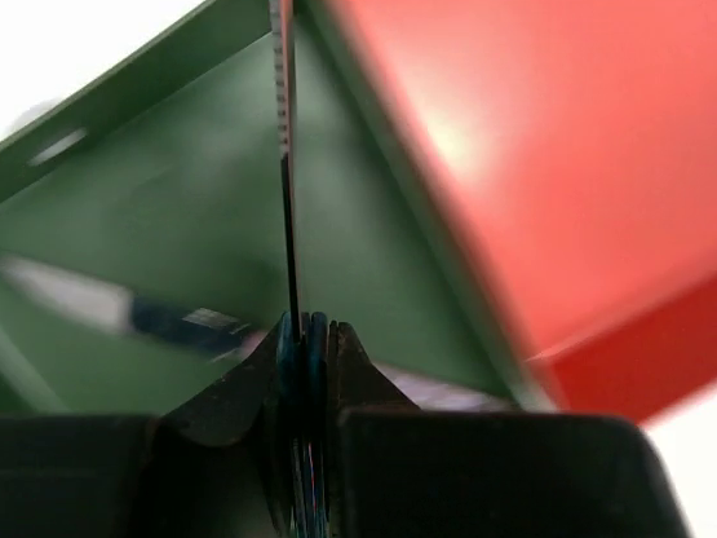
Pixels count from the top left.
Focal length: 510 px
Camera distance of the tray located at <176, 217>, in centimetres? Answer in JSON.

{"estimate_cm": 19.7}

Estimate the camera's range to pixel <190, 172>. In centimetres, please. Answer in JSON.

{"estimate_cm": 19.3}

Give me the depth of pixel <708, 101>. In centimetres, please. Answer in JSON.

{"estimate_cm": 20.3}

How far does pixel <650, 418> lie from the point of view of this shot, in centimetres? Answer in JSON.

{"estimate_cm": 17.9}

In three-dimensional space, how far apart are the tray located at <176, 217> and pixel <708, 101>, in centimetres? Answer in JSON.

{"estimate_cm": 21.3}

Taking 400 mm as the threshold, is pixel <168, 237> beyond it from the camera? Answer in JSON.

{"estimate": false}

